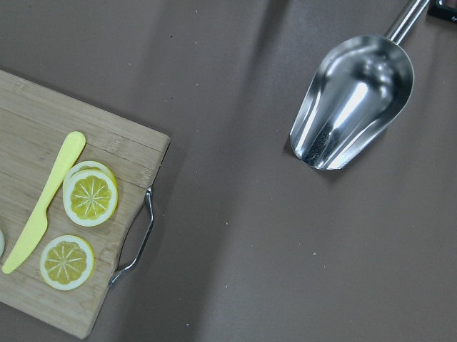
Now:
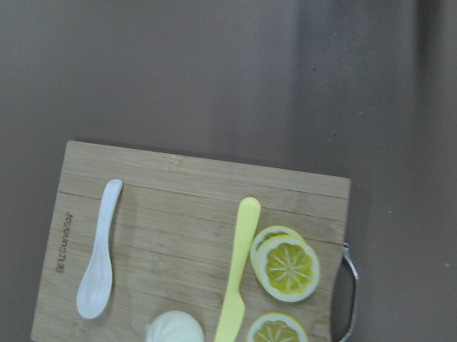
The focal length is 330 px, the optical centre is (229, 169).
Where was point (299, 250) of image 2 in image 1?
[104, 184]
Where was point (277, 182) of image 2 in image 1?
[107, 124]
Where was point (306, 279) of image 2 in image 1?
[103, 210]
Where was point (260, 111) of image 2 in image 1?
[114, 60]
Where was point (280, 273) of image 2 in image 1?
[82, 201]
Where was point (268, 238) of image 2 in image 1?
[82, 169]
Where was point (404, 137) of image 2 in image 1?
[224, 114]
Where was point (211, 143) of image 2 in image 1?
[62, 78]
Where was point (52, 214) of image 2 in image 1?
out of view
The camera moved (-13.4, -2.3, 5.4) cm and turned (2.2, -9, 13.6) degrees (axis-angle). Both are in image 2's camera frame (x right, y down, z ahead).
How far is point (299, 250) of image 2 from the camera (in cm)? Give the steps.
In image 1: (104, 184)
Lens distortion: small
Corrected for the turn = (104, 184) rotated by (-2.2, 9, -13.6) degrees = (168, 218)
Parallax in x = 168 - 299 = -131 px
Pixels from centre = 168 - 229 = -61 px
Depth = (focal length * move right - pixels from centre * move ahead) / parallax = (330 * (-13.4) - (-61) * 5.4) / (-131) = (-4422 - (-329.4)) / (-131) = -4092.6 / (-131) = 31.2 cm
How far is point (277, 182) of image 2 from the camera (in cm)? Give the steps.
In image 1: (107, 124)
Lens distortion: small
Corrected for the turn = (107, 124) rotated by (-2.2, 9, -13.6) degrees = (158, 161)
Parallax in x = 158 - 277 = -119 px
Pixels from centre = 158 - 229 = -71 px
Depth = (focal length * move right - pixels from centre * move ahead) / parallax = (330 * (-13.4) - (-71) * 5.4) / (-119) = (-4422 - (-383.4)) / (-119) = -4038.6 / (-119) = 33.9 cm
